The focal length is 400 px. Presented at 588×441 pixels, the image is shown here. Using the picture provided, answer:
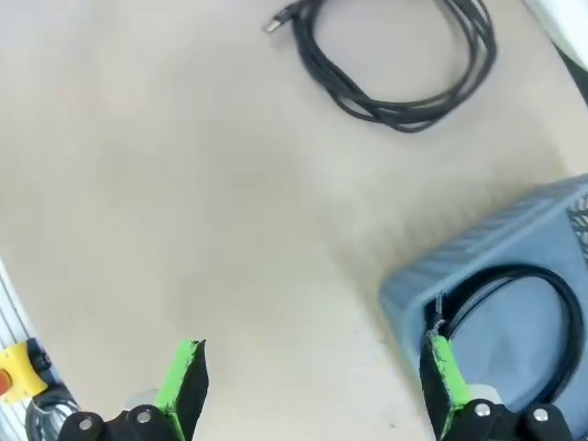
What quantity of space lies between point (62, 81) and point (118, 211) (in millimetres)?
145

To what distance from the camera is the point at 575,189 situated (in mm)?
208

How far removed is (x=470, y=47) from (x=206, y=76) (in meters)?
0.23

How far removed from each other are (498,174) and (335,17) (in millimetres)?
201

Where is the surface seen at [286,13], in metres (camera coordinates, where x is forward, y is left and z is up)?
(0.318, 0.008, 0.179)

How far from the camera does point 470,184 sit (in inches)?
12.80

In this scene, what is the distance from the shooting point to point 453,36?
32.5 centimetres

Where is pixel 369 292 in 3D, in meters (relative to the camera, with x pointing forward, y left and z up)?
(0.326, -0.062, -0.059)

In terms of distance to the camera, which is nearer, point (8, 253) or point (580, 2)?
point (580, 2)

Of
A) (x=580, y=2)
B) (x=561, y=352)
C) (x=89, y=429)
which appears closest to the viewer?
(x=89, y=429)

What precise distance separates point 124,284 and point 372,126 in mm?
252

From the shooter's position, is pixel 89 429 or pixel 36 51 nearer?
pixel 89 429

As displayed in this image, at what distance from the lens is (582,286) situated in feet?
1.05

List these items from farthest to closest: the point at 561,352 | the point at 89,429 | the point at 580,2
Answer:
the point at 561,352 → the point at 580,2 → the point at 89,429

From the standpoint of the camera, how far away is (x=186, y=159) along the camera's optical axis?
1.077 ft

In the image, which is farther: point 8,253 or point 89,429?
point 8,253

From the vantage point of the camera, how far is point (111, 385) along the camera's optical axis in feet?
1.08

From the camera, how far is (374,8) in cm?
32.6

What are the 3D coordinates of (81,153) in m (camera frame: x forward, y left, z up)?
(0.330, 0.194, 0.062)

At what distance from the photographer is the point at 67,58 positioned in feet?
1.08

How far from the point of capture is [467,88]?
32.5 cm

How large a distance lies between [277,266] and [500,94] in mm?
255

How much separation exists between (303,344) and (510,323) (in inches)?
7.44
